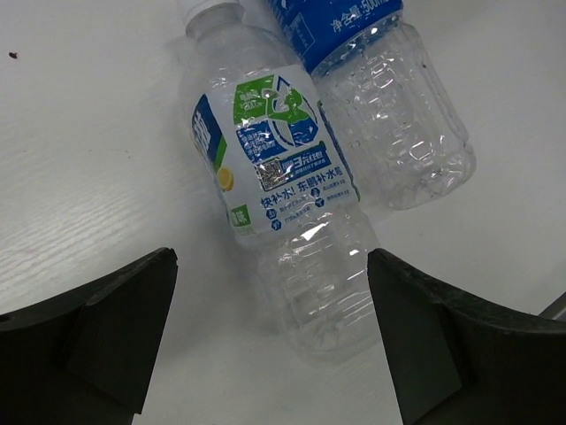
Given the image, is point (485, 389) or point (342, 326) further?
point (342, 326)

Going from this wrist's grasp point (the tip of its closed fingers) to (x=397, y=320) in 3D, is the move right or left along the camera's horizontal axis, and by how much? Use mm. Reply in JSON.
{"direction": "right", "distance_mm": 43}

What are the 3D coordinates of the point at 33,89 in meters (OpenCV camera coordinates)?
(-0.130, -0.066, 0.176)

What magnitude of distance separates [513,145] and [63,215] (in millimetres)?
311

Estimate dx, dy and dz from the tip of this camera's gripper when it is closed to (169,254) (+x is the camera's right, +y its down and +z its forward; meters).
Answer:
(-0.043, -0.001, -0.005)

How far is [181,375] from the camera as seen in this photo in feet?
0.634

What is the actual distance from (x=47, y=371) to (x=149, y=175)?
0.135 m

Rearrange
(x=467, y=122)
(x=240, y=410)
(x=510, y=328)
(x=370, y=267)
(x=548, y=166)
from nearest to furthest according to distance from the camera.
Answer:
(x=510, y=328) → (x=370, y=267) → (x=240, y=410) → (x=467, y=122) → (x=548, y=166)

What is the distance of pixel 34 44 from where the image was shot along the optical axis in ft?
0.582

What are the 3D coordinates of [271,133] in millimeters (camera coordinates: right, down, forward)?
(-6, -36, 149)

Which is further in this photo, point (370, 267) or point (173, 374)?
point (173, 374)

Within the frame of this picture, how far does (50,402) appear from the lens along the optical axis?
7.2 cm

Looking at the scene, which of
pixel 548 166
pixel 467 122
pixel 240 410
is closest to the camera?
pixel 240 410

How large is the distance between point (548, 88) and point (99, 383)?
0.357 meters

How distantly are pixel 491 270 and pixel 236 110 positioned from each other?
224 millimetres

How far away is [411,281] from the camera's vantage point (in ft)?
0.340

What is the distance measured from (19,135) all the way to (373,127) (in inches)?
7.62

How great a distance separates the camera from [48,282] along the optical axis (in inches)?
6.93

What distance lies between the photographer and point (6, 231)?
0.171 meters

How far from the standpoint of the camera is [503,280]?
0.261 m

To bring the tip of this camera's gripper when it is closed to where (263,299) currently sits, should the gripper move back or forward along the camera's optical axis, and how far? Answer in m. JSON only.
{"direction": "forward", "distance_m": 0.058}

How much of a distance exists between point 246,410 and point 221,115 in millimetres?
167

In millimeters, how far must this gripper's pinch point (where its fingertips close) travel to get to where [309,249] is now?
65

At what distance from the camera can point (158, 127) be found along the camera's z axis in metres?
0.193

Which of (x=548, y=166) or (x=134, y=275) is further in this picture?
(x=548, y=166)

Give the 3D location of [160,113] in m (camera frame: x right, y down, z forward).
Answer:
(-0.070, -0.058, 0.194)

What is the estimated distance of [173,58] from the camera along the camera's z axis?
196 millimetres
